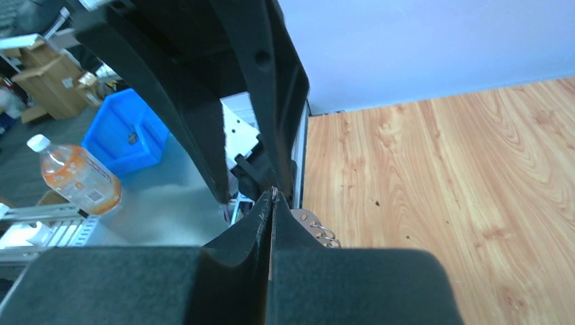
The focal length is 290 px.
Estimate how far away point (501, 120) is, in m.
0.533
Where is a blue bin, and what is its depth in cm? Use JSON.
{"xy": [126, 135], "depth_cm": 82.5}
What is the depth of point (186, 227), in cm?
56.9
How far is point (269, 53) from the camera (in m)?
0.135
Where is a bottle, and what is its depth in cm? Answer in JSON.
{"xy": [76, 175], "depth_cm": 57.5}
